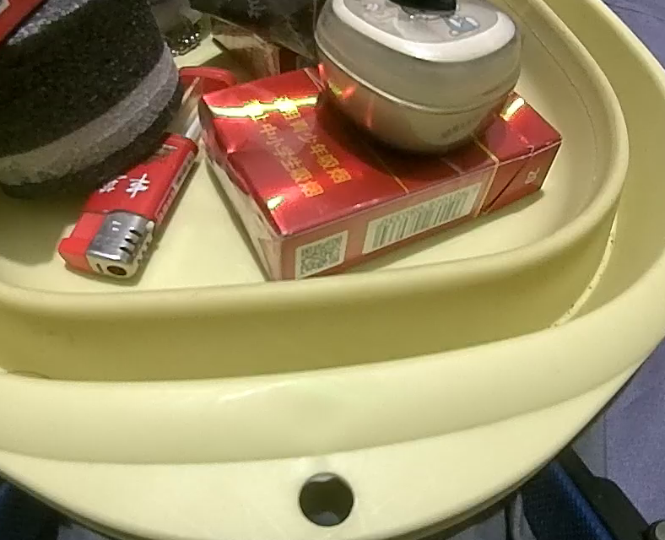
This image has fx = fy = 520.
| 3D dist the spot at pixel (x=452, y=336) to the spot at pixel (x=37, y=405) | 87 millimeters |
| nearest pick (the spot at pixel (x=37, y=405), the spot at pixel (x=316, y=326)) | The spot at pixel (x=37, y=405) |
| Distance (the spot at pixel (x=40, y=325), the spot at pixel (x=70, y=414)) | 34 millimeters |
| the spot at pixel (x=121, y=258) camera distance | 134 millimeters |
